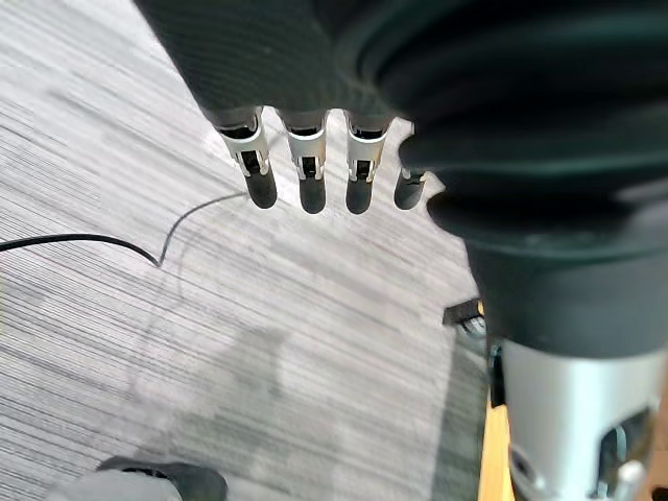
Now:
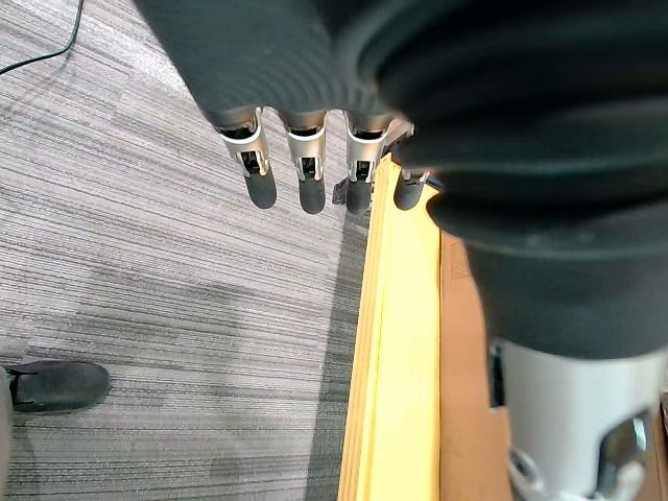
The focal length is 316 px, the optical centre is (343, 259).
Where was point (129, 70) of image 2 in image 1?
[287, 206]
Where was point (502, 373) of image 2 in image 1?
on the gripper
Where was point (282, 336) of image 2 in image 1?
[384, 470]
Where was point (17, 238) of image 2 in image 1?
[185, 342]
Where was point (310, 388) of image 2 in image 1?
out of view
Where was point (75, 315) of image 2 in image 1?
[212, 419]
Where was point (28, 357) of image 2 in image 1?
[170, 456]
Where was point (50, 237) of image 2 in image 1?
[209, 343]
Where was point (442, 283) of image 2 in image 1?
hidden
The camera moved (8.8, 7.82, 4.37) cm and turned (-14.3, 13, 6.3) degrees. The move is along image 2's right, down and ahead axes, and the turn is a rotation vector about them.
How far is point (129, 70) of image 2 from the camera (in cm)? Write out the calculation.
Match in image 1: (287, 206)
Lens distortion: small
With the camera's turn undone = (287, 206) rotated by (14.3, -13, -6.3) degrees = (189, 124)
Parallax in x = 189 − 129 = 60 px
Pixels from centre = 189 − 343 = -154 px
Depth = (focal length × move right − pixels from centre × move ahead) / parallax = (316 × 8.8 − (-154) × 4.37) / 60 = (2780.8 − (-672.98)) / 60 = 3453.78 / 60 = 57.6 cm
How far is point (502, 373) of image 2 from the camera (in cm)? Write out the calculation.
Match in image 1: it moves with the camera, so can't triangulate
Depth by eye ≈ 6.2 cm
